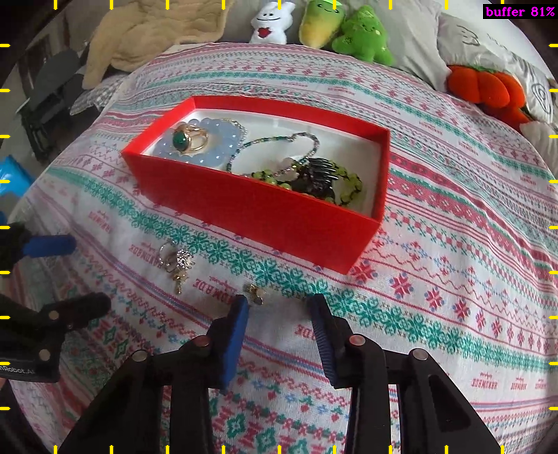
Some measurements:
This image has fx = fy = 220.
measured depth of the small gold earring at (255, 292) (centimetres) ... 13
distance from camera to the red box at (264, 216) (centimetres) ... 12
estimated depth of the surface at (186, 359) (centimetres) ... 6
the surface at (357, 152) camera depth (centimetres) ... 13
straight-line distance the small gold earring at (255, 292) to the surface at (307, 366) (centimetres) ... 5
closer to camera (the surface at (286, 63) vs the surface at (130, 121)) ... surface at (130, 121)
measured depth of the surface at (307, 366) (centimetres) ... 10
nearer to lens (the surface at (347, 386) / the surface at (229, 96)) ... surface at (347, 386)
